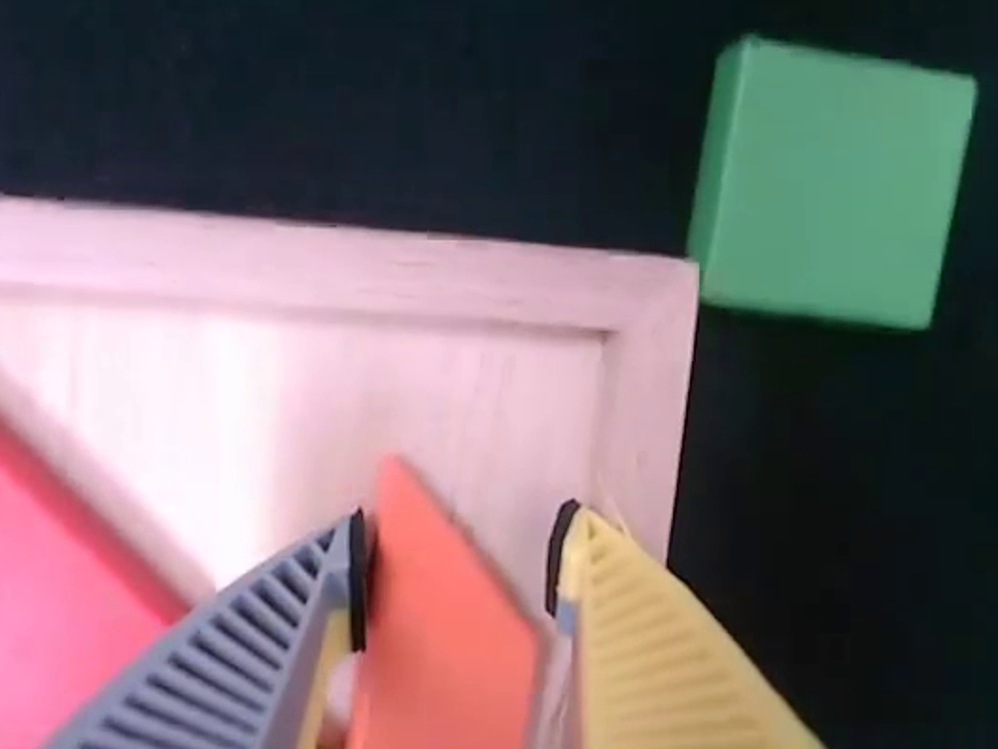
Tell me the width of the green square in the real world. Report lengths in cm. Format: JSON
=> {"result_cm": 3.6}
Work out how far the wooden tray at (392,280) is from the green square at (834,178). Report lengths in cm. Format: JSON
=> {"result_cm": 6.3}
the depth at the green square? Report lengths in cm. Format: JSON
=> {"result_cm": 12.0}
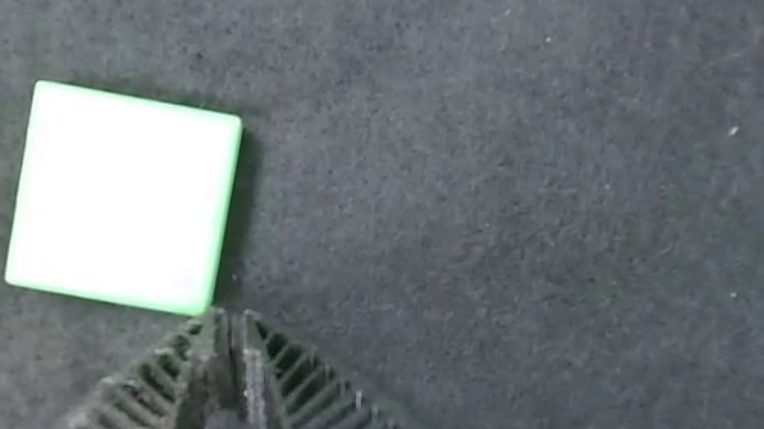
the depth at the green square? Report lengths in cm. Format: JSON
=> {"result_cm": 12.0}
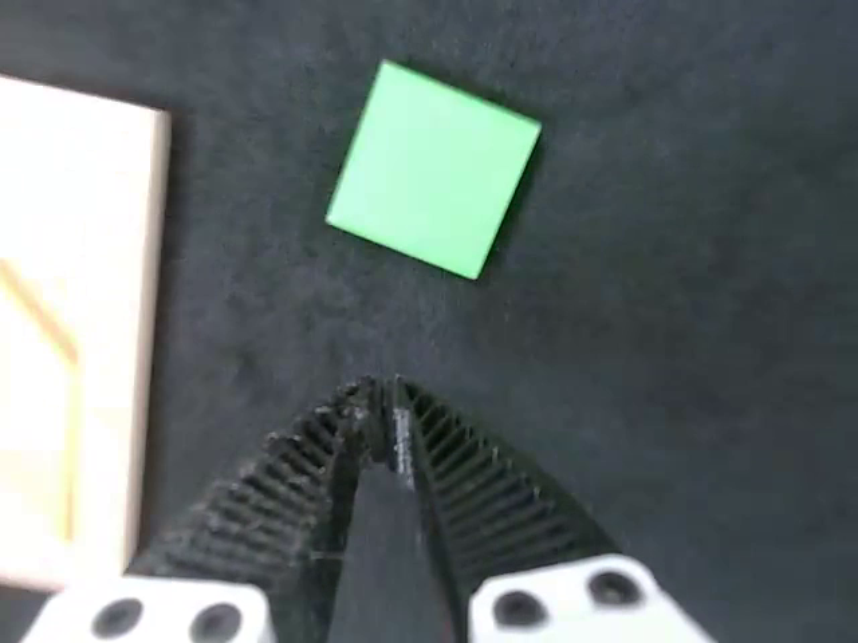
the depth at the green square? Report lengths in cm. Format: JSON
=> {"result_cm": 13.2}
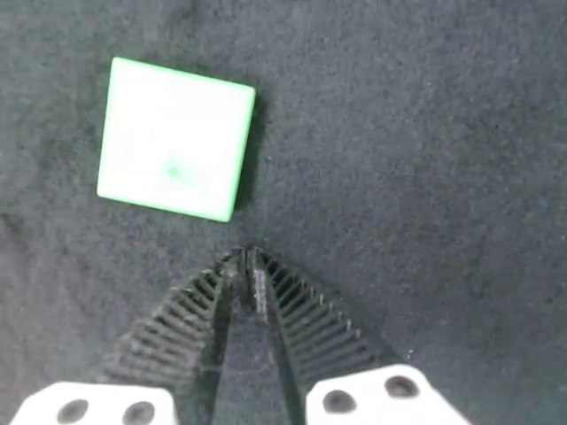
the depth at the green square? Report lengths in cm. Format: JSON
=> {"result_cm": 10.3}
